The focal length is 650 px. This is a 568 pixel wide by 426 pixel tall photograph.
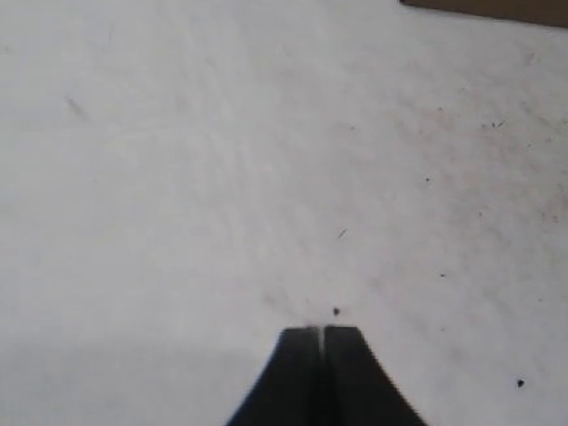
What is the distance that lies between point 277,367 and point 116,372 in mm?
128

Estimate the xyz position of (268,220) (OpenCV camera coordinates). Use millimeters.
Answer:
(-6, 3, 268)

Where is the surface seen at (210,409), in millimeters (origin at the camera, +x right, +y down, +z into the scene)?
(-24, 63, 214)

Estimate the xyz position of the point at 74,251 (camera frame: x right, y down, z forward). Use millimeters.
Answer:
(-75, 14, 238)

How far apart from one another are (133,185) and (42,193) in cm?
3.3

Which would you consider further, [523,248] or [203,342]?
[523,248]

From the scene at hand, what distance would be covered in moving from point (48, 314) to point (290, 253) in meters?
0.091

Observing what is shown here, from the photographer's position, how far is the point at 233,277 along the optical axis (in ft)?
0.810

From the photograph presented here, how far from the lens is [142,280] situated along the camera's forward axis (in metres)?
0.237

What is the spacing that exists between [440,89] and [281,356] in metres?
0.281

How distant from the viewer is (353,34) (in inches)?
14.39

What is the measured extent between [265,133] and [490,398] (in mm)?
147

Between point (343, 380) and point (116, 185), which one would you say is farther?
point (116, 185)

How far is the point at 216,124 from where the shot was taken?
29.4cm

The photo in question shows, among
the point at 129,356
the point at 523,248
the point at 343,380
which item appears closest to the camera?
the point at 343,380

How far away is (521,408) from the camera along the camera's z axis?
24.3 cm

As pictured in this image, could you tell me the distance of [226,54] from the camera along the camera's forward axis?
326 millimetres

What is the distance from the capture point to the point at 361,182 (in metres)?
0.295

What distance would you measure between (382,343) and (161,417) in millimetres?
85

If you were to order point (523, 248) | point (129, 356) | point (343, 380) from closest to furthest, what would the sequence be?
point (343, 380) → point (129, 356) → point (523, 248)

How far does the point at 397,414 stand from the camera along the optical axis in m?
0.086

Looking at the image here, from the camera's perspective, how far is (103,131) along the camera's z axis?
276mm

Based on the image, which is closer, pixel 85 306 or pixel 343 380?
pixel 343 380
